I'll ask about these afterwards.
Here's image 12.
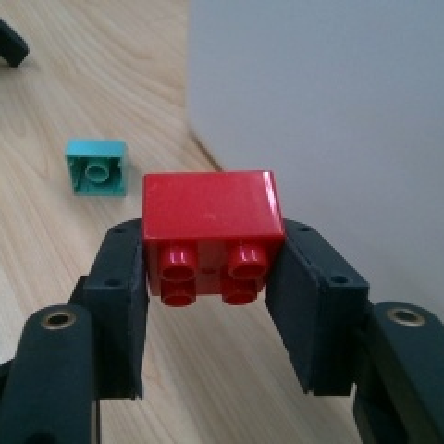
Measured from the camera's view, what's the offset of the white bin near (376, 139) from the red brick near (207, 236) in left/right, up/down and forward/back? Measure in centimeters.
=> 5.9 cm right, 3.0 cm up and 4.2 cm forward
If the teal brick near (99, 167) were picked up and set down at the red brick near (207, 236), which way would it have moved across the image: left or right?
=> right
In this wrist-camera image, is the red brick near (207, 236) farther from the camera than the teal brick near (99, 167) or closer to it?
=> closer
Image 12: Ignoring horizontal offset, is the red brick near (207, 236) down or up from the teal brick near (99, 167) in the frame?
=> down
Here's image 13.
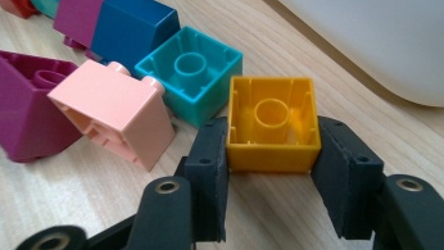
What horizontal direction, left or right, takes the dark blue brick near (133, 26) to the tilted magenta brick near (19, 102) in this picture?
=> left
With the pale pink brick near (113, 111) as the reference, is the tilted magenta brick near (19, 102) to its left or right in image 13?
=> left
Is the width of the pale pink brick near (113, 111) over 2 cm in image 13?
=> yes
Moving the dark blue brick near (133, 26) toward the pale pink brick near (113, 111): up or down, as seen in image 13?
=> down
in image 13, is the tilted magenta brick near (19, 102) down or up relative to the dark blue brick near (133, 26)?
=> down
